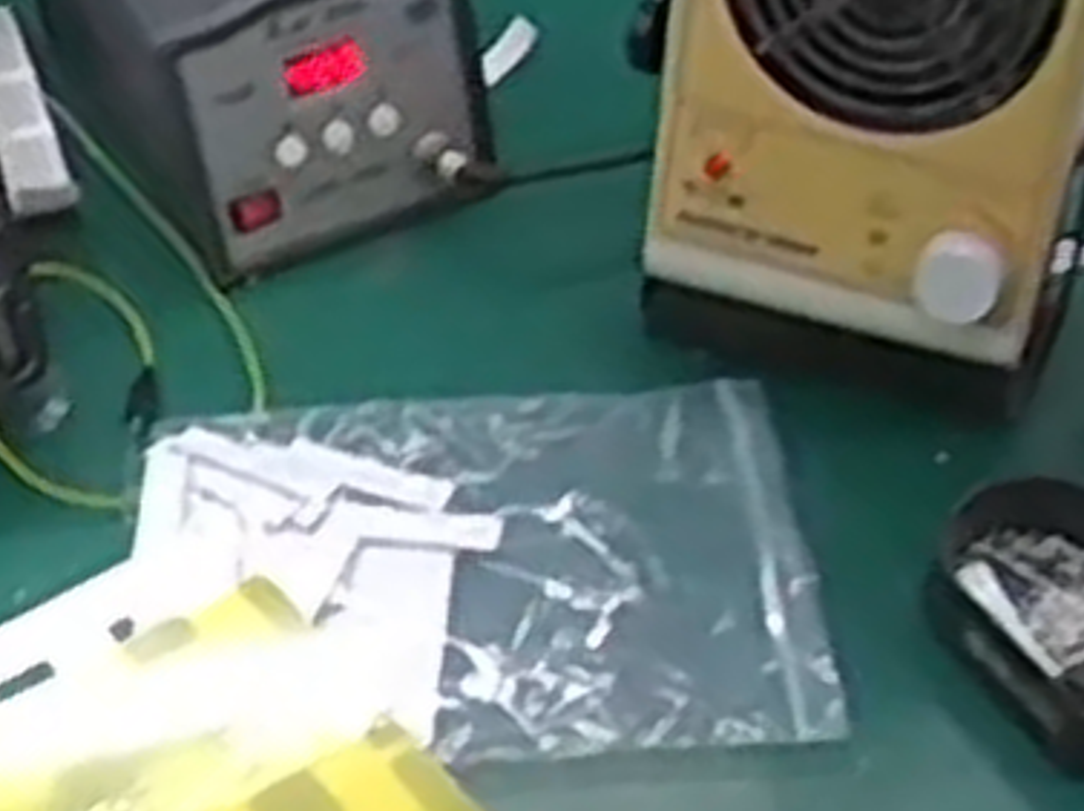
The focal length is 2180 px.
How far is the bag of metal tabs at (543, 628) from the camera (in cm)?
76.0
